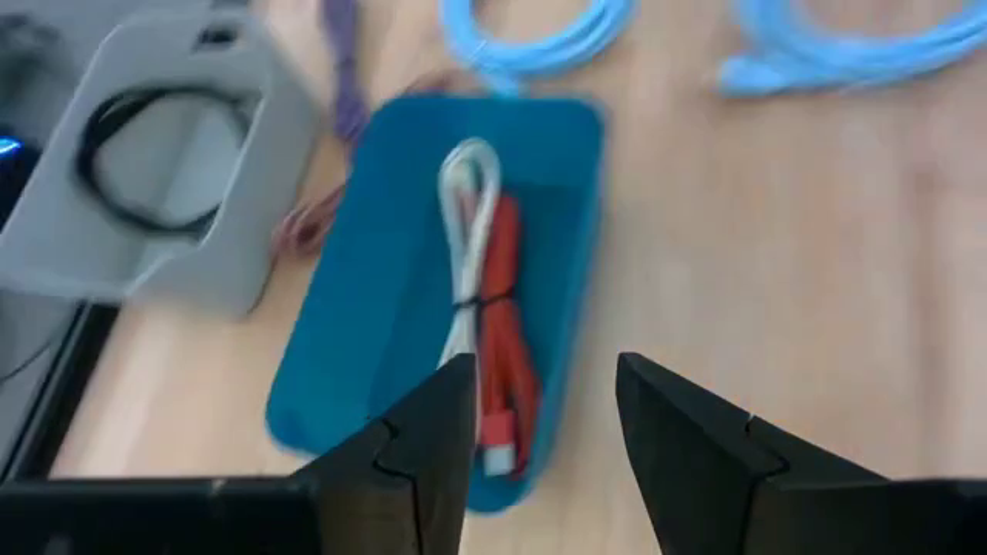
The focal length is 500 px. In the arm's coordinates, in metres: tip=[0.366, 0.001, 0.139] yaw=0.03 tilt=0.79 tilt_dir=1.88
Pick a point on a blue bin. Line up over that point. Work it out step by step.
Blue bin: at (372, 326)
Spot straight below the gripper: (599, 437)
Error right in the image ≈ -0.118 m
Error up in the image ≈ 0.061 m
Image right, in the arm's axes = (cos(yaw), sin(yaw)) = (cos(0.03), sin(0.03)) = (1.000, 0.030)
Image up, in the arm's axes = (-sin(yaw), cos(yaw)) = (-0.030, 1.000)
Move = error right × image right + error up × image up = -0.118 × (1.000, 0.030) + 0.061 × (-0.030, 1.000) = (-0.120, 0.057) m
Target = tip + move = (0.366, 0.001) + (-0.120, 0.057) = (0.246, 0.058) m
Distance to move = √((-0.120)² + 0.057²) = 0.133 m
Already lined up (within 0.02 m)? 0.133 ≥ 0.02, so no
